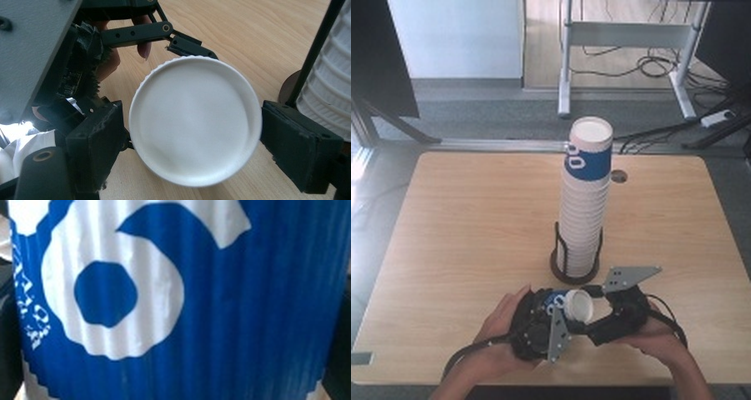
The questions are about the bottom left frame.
The picture puts the cup located at x=183, y=259 at a depth of 5.7 centimeters.
The picture puts point x=296, y=326 at a depth of 6.8 centimeters.
The direct distance between point x=324, y=347 and the cup located at x=183, y=259 works out to 3.8 centimeters.
Straight-line distance, point x=238, y=371 to point x=296, y=326: 1.3 centimeters.
The distance between the lens and point x=324, y=347 is 7.8 centimeters.
From the viewpoint of this photo, point x=344, y=244 is 6.8 centimeters away.
The camera is separated from point x=239, y=276 by 5.9 centimeters.
